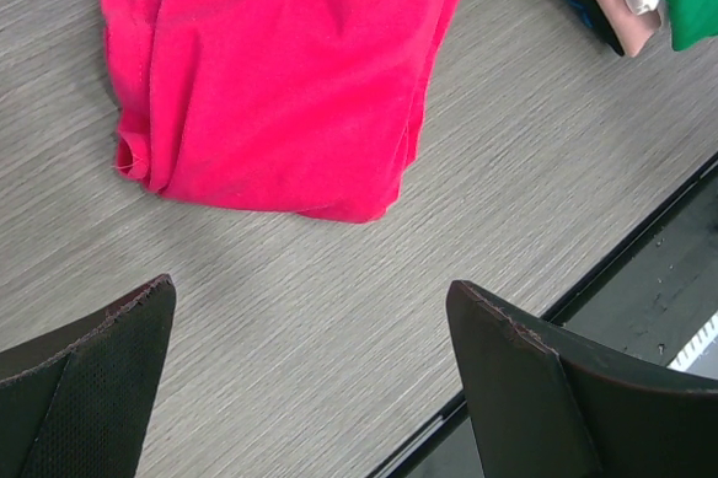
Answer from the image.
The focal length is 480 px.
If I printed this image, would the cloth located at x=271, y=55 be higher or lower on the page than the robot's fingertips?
Higher.

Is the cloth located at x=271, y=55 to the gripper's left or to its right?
Left.

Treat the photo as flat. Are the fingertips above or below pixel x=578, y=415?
Above.

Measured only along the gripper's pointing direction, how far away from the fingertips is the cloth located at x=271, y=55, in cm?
13.8 centimeters.

